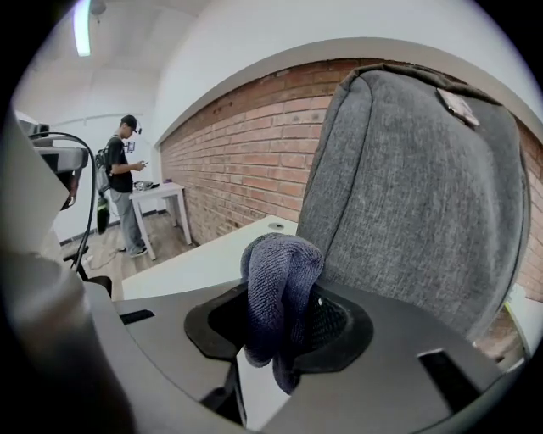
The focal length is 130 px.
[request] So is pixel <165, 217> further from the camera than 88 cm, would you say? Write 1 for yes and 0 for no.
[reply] 1
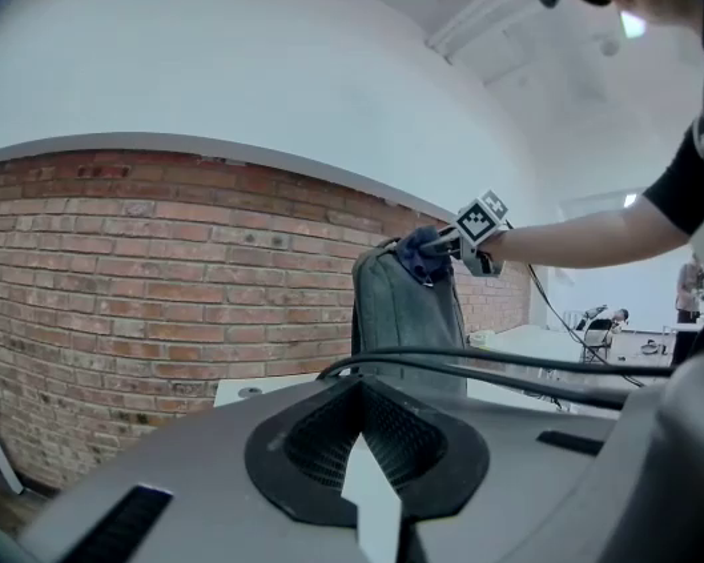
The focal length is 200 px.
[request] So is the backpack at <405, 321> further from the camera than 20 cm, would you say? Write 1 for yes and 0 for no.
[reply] 1
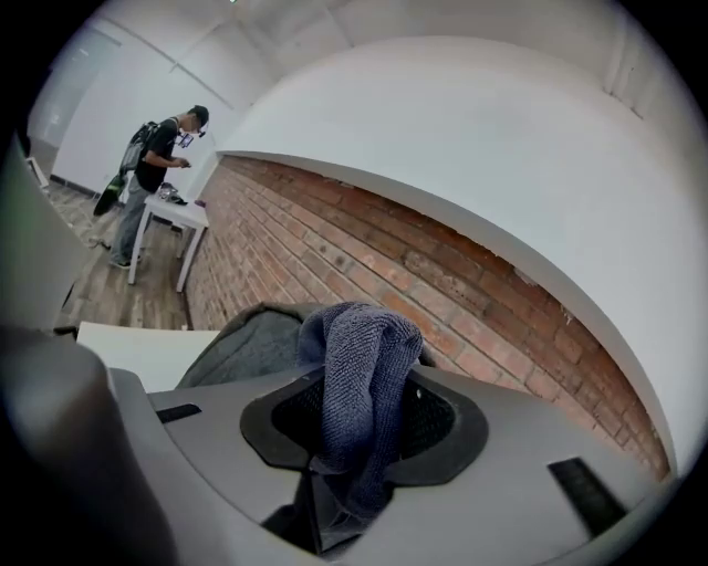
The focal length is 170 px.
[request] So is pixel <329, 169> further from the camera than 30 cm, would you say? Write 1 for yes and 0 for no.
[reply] 1
